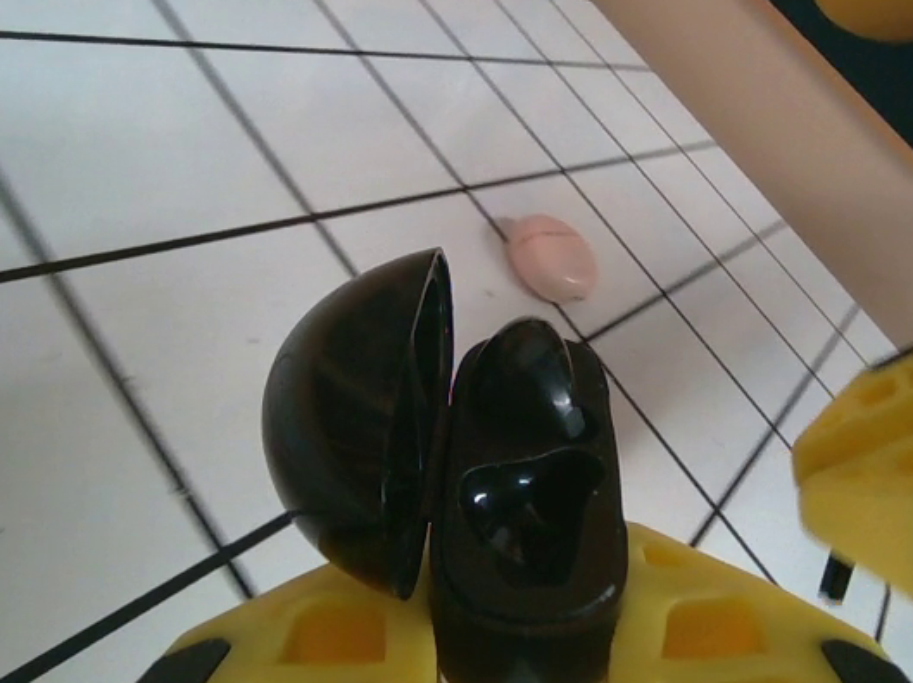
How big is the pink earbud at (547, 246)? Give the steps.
True size ≈ 4.7 cm
Opposite edges: (537, 215), (566, 303)
Size in the image = √((566 − 537)² + (303 − 215)²) = 93 px
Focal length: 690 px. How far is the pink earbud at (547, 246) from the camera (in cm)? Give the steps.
Distance from the camera = focal length × true size / size in the image = 690 × 4.7 / 93 = 34.9 cm
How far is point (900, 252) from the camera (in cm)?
64.9
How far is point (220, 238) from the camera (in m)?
0.243
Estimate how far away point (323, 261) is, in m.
0.266
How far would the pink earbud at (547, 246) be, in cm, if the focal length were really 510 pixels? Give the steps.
Distance from the camera = focal length × true size / size in the image = 510 × 4.7 / 93 = 25.8 cm
